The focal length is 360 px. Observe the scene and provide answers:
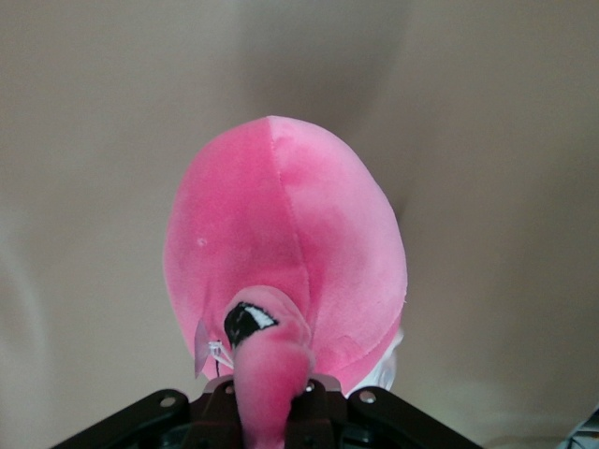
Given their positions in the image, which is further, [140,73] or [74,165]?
[74,165]

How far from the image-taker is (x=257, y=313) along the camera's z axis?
0.488 ft

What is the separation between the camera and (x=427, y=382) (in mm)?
669

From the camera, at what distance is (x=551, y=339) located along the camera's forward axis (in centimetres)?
65.0

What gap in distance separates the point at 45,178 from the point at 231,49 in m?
0.26

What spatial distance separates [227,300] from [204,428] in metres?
0.09

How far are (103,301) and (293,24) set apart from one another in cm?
43.9

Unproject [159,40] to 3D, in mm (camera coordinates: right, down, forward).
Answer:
(-143, -186, 360)

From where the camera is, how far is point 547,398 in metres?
0.74

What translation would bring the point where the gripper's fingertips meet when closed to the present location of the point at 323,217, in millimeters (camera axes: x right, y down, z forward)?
(22, -64, 17)

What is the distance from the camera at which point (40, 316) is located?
51.1 centimetres

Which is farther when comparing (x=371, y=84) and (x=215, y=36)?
(x=371, y=84)

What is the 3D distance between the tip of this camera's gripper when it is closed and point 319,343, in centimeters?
3.1

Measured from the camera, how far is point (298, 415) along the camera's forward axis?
0.10 metres

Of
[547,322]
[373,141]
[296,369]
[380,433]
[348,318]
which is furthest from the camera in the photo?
[547,322]

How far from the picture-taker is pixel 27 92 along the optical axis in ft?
1.21

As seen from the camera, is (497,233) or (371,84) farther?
(497,233)

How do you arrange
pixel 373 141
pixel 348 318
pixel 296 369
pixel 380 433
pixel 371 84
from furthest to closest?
pixel 373 141, pixel 371 84, pixel 348 318, pixel 296 369, pixel 380 433

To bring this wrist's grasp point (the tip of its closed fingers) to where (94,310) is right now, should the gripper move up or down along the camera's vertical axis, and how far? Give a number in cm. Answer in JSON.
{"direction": "down", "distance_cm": 6.1}

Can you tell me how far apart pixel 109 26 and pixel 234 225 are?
29.9cm

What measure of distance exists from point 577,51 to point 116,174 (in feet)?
1.81

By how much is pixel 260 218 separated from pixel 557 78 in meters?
0.44

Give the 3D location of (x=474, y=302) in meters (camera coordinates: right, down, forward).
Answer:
(0.282, 0.125, 0.587)

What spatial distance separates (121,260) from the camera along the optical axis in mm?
480

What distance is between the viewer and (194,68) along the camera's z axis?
1.235ft

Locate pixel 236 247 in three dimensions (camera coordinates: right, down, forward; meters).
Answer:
(-0.032, 0.011, 0.180)

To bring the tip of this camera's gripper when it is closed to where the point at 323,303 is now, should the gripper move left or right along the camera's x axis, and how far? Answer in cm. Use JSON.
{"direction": "right", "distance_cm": 2.2}
